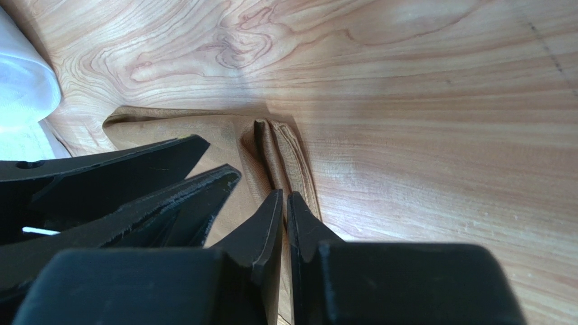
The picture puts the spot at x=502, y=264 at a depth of 122 mm.
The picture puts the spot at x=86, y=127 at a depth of 431 mm.
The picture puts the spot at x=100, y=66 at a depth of 284 mm.
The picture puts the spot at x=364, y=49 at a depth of 114 mm.
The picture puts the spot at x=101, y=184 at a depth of 141 mm.
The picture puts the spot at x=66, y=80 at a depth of 373 mm.
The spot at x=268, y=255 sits 71 mm from the camera.
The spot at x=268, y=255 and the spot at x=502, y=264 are 111 mm apart.
